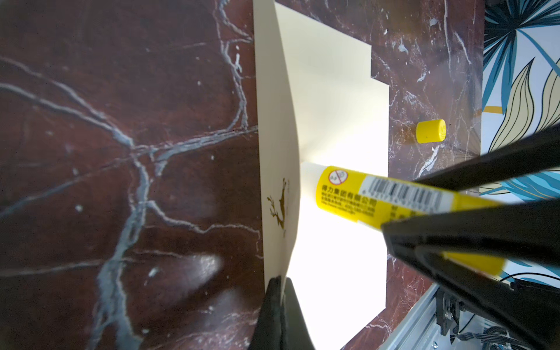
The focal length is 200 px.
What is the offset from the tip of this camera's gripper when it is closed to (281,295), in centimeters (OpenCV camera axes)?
(0.1, -0.5, -1.7)

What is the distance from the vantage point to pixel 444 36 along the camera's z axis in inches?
11.99

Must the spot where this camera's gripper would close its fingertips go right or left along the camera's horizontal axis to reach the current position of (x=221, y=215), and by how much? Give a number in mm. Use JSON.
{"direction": "left", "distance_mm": 30}

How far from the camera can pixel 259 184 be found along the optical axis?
0.377ft

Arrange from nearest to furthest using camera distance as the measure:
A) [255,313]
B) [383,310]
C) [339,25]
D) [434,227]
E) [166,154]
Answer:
[434,227] → [166,154] → [255,313] → [339,25] → [383,310]

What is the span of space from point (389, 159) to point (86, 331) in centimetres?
24.3

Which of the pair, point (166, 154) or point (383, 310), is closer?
point (166, 154)

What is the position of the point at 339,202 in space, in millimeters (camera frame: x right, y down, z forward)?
(30, 14, 99)

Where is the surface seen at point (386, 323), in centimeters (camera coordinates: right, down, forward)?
(11.9, 15.5, 21.7)

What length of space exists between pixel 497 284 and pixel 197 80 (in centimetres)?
13.7

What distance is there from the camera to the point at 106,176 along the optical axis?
7.5 cm

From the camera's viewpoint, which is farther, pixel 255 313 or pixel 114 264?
pixel 255 313

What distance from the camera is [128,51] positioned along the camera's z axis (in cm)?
7.7

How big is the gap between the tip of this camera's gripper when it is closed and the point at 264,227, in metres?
0.032

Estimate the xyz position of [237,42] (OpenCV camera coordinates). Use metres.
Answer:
(-0.022, -0.066, 0.104)

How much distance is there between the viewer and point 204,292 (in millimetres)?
98

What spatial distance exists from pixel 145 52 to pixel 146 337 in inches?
4.44

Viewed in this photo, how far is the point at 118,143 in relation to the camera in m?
0.076

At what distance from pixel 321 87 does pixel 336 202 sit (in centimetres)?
8.4

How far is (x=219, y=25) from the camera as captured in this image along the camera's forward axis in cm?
9.8

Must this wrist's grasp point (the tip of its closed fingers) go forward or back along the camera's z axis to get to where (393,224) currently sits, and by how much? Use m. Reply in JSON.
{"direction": "back", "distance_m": 0.017}

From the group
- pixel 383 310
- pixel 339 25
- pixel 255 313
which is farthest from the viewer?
pixel 383 310

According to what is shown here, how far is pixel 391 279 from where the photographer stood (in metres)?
0.223

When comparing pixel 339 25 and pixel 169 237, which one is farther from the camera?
pixel 339 25

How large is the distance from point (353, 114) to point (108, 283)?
18.0 cm

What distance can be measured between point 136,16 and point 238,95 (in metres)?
0.049

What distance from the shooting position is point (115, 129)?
7.6 cm
